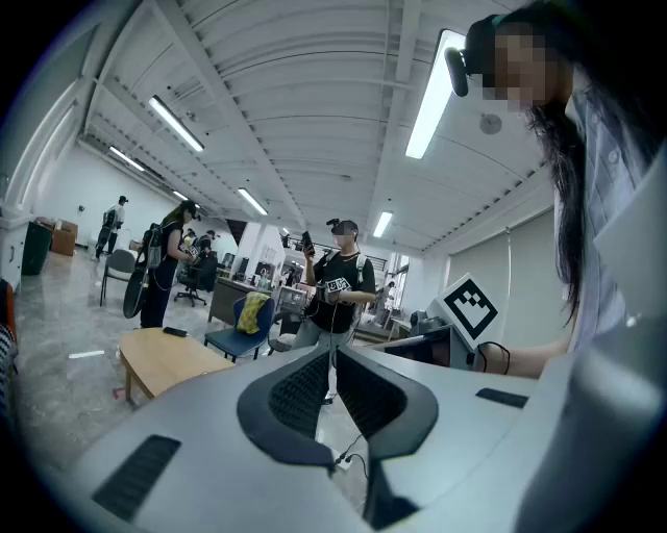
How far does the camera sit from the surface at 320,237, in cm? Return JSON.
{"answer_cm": 476}

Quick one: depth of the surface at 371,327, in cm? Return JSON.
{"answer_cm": 419}

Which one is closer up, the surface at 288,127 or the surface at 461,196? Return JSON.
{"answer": "surface at 288,127"}

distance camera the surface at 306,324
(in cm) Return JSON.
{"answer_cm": 112}

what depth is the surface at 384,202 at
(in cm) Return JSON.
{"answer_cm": 280}

